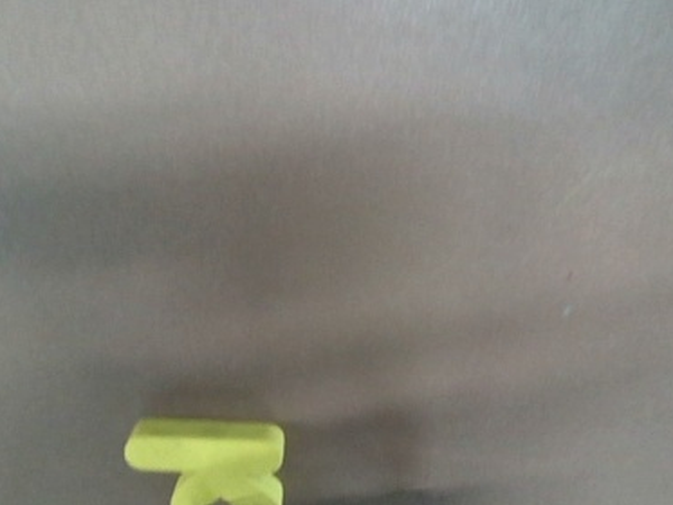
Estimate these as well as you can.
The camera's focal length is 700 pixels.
<question>Please estimate how far the surface at (349, 431) lies from the surface at (231, 500).</question>
<answer>2.9cm</answer>
<question>Please estimate how far the surface at (423, 354) lies from the surface at (331, 53).</question>
<answer>6.6cm</answer>
<question>Please estimate how far the surface at (159, 294) lies from the surface at (363, 430).</question>
<answer>5.4cm</answer>
<question>What's the camera depth reading for the surface at (150, 244)?</question>
<answer>14.5cm</answer>
<question>How far from the camera would you say the surface at (231, 500) is?</question>
<answer>15.0cm</answer>
<question>Find the distance between the surface at (331, 53) and the camera.</question>
<answer>13.5cm</answer>
